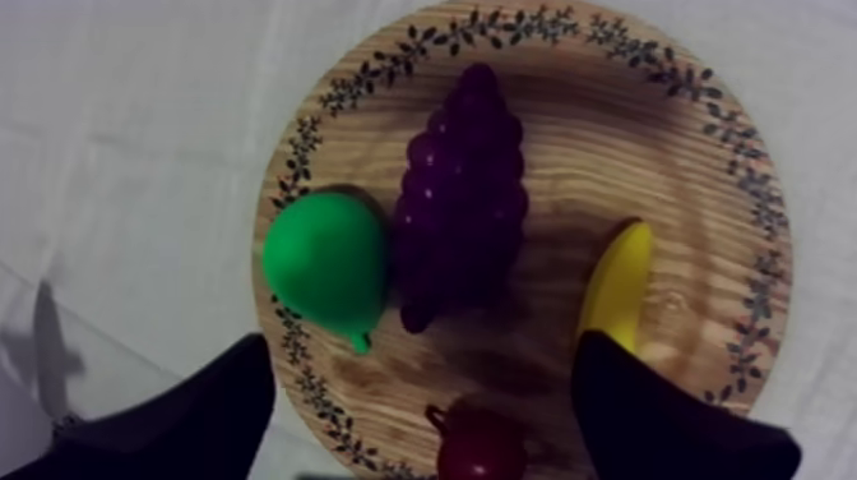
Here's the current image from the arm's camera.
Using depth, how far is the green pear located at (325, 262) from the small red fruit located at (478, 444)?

11.6 cm

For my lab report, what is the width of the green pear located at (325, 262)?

7.0 cm

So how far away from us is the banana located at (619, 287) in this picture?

21.9 cm

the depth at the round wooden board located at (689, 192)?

22.9 cm

